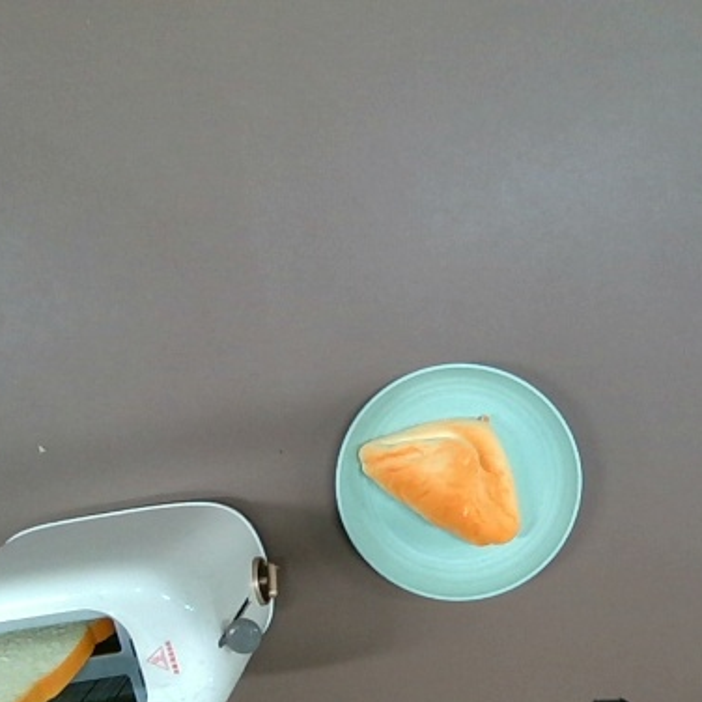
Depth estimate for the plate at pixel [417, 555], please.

61.6 centimetres

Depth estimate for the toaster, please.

47.8 centimetres

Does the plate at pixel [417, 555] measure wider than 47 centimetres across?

No

